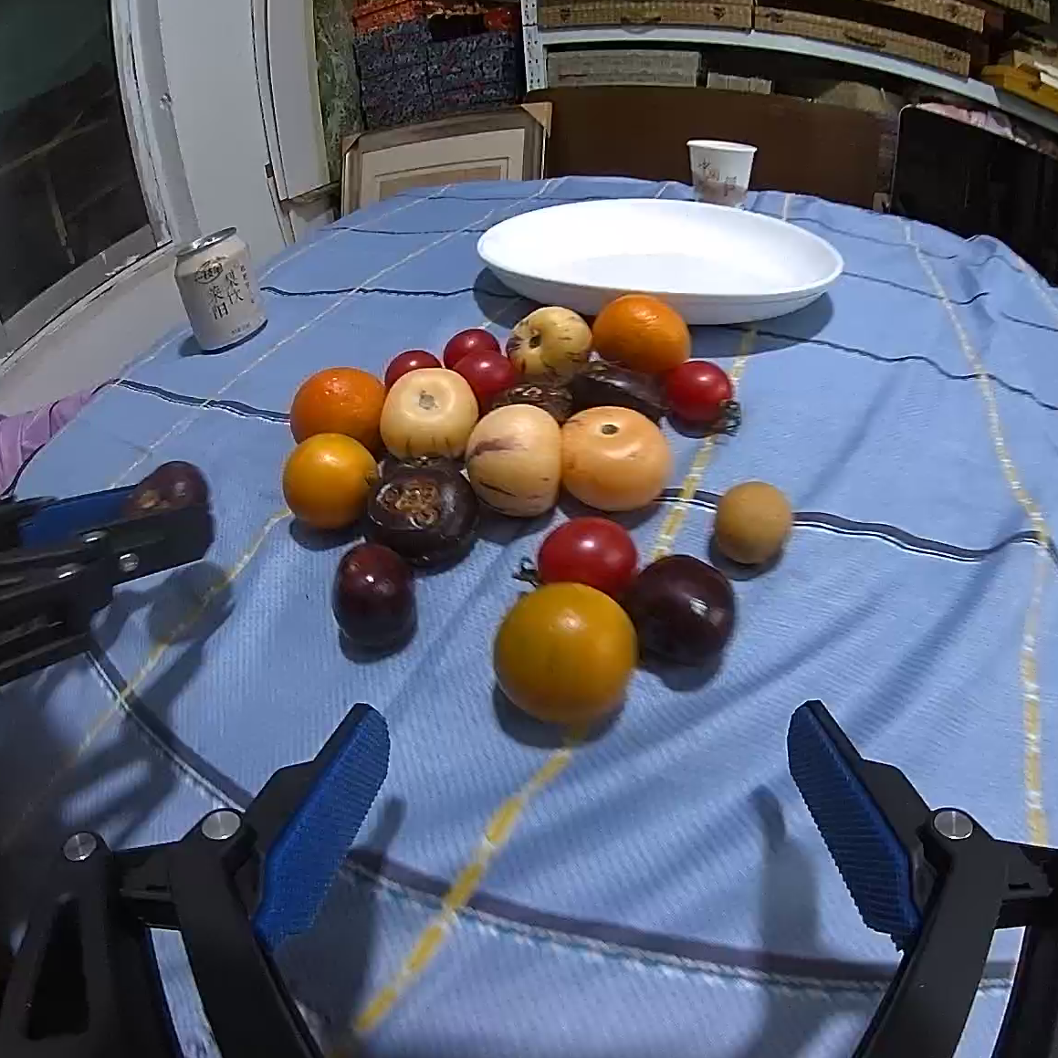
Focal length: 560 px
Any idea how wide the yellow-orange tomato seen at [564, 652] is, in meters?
0.036 m
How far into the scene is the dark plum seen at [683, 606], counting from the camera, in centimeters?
15.2 cm
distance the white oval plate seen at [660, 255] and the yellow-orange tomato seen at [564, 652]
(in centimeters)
37.6 cm
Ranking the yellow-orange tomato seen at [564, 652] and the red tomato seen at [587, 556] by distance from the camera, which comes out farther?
the red tomato
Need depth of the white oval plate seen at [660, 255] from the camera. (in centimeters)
39.8 cm
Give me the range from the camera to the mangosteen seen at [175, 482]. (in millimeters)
152 mm
